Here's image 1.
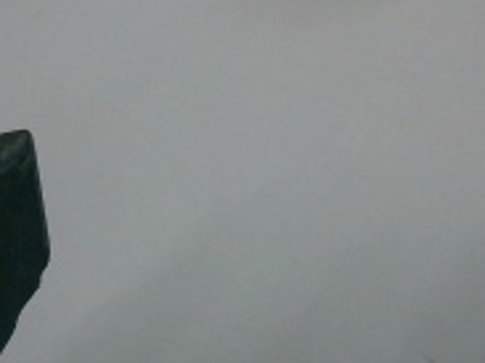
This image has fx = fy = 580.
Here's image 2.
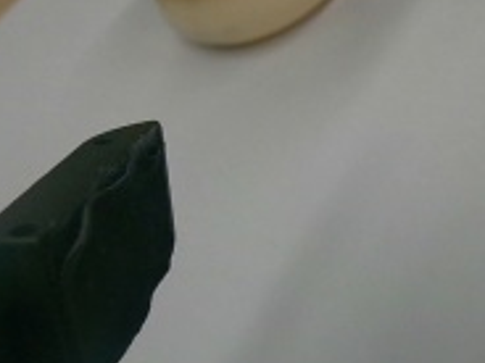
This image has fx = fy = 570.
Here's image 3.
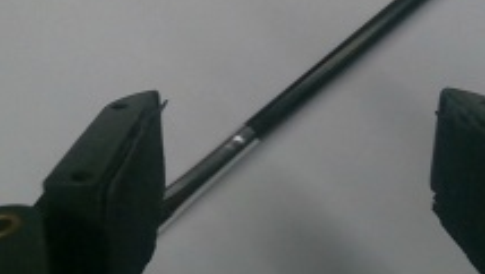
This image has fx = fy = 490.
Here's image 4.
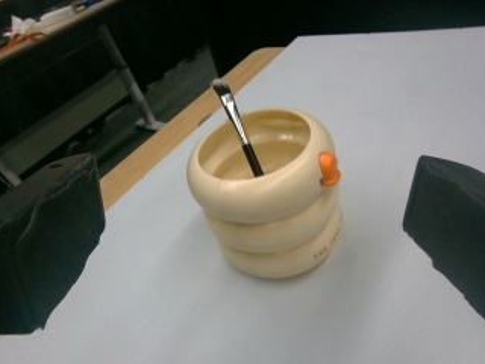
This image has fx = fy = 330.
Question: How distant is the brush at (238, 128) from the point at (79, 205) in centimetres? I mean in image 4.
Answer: 17.3 centimetres

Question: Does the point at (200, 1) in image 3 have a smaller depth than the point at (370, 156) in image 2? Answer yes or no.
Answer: yes

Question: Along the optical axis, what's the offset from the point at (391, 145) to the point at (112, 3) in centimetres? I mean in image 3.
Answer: 2.7 centimetres

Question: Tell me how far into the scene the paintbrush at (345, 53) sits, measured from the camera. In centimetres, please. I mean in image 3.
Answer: 16.4 centimetres

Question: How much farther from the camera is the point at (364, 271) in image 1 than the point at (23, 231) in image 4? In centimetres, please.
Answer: 10.4 centimetres

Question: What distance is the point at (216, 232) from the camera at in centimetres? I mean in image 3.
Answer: 15.0 centimetres

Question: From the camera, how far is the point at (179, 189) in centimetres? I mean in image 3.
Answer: 15.4 centimetres

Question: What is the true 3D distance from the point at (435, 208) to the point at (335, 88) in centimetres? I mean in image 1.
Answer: 6.8 centimetres

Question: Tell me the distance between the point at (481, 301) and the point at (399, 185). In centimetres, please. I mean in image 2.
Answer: 5.1 centimetres

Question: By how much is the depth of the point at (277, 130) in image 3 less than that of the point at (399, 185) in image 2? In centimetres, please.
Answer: 3.3 centimetres

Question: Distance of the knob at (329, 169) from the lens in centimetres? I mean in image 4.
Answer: 20.0 centimetres

